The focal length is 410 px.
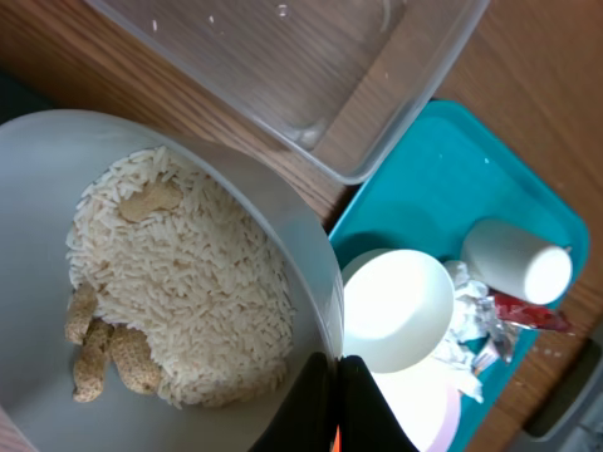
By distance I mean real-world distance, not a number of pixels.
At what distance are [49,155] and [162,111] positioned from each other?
21.3 centimetres

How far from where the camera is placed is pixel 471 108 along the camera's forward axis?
390 millimetres

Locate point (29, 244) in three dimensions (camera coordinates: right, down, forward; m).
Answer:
(-0.081, 0.005, 0.128)

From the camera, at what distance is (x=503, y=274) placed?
0.376 metres

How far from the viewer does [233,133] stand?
1.095ft

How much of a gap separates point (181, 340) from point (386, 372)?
0.921ft

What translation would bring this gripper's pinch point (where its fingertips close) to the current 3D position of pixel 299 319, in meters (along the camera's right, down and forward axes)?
(-0.007, -0.005, 0.032)

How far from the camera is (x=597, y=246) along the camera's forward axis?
487 millimetres

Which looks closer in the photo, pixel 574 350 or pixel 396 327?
pixel 396 327

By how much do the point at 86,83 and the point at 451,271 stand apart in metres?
0.348

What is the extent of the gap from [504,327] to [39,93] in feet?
1.498

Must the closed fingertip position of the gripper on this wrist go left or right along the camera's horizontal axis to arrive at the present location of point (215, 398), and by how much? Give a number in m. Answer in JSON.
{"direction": "left", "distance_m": 0.035}

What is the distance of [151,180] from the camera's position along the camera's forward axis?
0.406 feet

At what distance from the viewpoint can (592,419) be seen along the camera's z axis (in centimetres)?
46.4

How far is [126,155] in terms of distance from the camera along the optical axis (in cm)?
12.6

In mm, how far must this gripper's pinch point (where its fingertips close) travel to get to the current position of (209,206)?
59

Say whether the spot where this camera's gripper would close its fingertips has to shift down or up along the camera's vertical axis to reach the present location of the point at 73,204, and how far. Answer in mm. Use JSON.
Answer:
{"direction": "up", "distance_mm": 41}

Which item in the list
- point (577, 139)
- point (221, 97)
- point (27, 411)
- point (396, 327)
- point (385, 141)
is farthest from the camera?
point (577, 139)

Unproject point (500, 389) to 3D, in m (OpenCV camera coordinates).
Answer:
(0.241, 0.198, 0.472)

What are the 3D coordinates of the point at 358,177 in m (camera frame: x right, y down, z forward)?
(0.037, -0.031, 0.263)

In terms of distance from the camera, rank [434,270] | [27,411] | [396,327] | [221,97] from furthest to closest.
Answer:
[396,327]
[434,270]
[221,97]
[27,411]

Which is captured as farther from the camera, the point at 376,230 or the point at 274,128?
the point at 376,230

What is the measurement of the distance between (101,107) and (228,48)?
10.2 cm

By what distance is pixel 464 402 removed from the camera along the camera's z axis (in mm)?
476

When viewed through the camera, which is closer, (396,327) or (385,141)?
(385,141)

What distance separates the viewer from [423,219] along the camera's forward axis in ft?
1.318

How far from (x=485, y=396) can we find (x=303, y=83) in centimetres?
41.5
